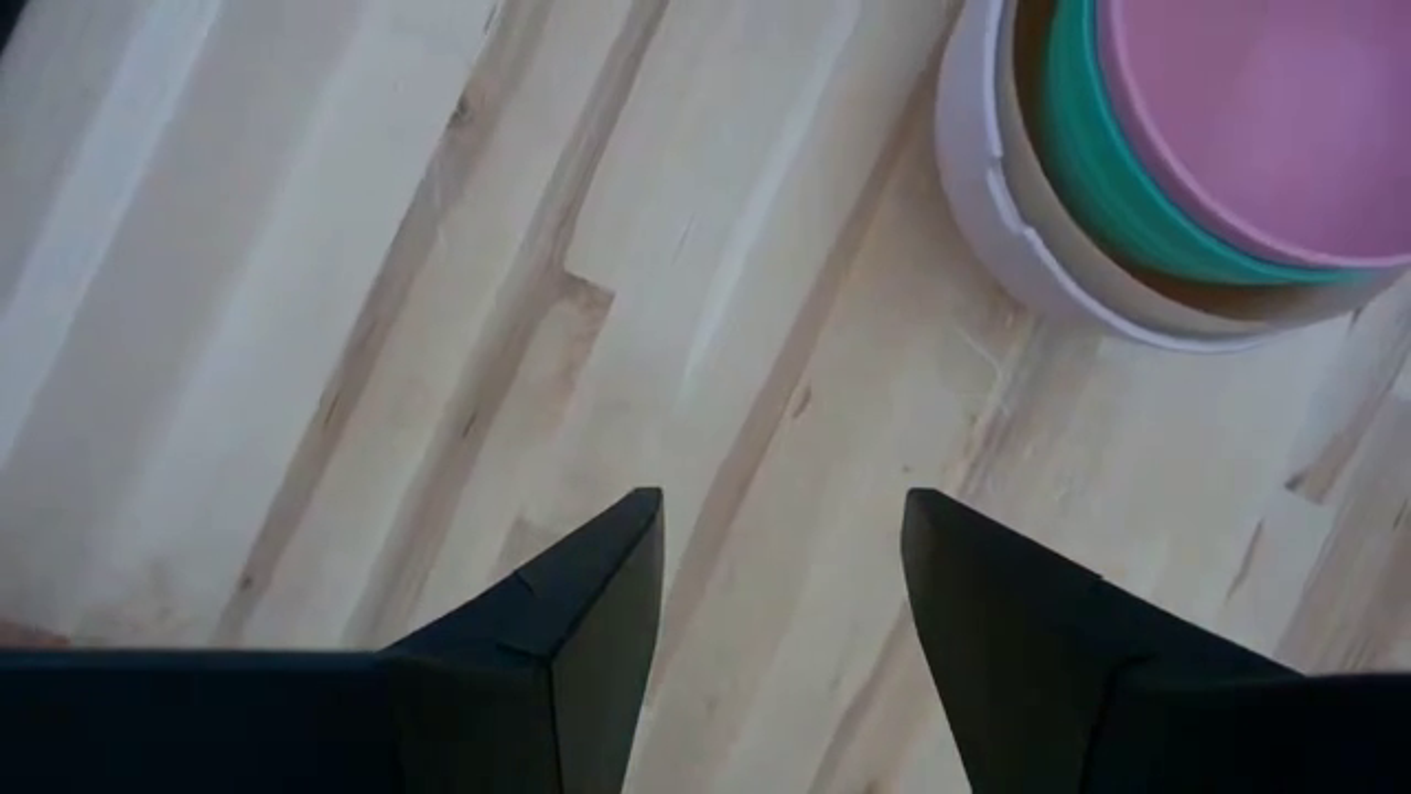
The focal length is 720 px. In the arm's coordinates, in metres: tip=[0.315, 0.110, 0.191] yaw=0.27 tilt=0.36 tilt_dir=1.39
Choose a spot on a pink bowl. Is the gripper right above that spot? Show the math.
Pink bowl: at (1301, 111)
Spot straight below the gripper: (661, 439)
Error right in the image ~ 0.193 m
Error up in the image ~ 0.108 m
Image right, in the arm's axes = (cos(yaw), sin(yaw)) = (cos(0.27), sin(0.27)) = (0.964, 0.267)
Image up, in the arm's axes = (-sin(yaw), cos(yaw)) = (-0.267, 0.964)
Move = error right * image right + error up * image up = 0.193 * (0.964, 0.267) + 0.108 * (-0.267, 0.964) = (0.157, 0.156) m
Goal = tip + move = (0.315, 0.110) + (0.157, 0.156) = (0.472, 0.266) m
Length of the move = sqrt(0.157**2 + 0.156**2) = 0.221 m
Lined up (within 0.02 m)? 0.221 >= 0.02, so no
